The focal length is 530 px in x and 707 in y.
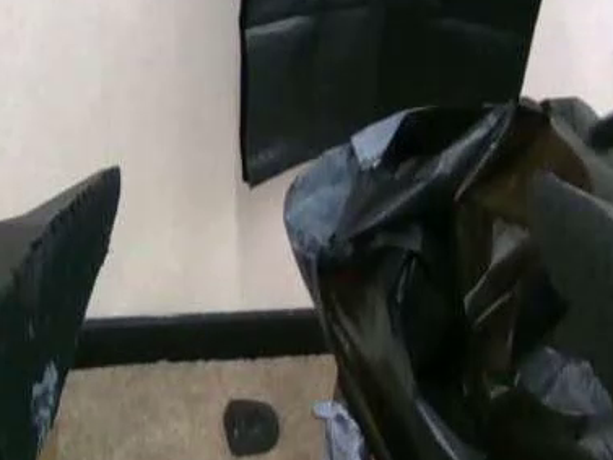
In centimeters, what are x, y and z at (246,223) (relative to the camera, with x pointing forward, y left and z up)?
(59.7, 6.7, 0.6)

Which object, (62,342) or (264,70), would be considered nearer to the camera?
(62,342)

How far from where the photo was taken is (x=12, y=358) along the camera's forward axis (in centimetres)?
8.1

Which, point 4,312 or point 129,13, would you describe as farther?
point 129,13

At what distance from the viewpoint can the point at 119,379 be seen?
2.004 feet

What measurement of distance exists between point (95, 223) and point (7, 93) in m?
0.456

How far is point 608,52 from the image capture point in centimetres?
61.8

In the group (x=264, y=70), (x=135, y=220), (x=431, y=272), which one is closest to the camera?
(x=431, y=272)

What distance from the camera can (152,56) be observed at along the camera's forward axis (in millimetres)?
503

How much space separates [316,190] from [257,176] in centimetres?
10.6

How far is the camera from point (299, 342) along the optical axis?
669 mm

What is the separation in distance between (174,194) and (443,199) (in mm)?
324

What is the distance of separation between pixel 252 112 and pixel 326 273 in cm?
16.7

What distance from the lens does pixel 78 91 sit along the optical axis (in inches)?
19.67

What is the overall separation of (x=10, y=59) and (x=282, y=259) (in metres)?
0.327

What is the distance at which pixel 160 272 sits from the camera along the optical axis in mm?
595

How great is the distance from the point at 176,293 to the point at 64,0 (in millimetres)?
268

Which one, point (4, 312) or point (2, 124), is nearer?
point (4, 312)

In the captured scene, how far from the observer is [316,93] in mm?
510

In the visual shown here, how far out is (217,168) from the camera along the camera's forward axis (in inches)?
22.18

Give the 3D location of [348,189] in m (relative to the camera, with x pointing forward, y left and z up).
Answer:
(0.382, -0.031, 0.022)

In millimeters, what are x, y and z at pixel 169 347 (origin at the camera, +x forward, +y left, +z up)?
(630, 163, -105)

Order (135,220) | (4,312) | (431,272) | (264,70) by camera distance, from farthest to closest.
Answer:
(135,220)
(264,70)
(431,272)
(4,312)
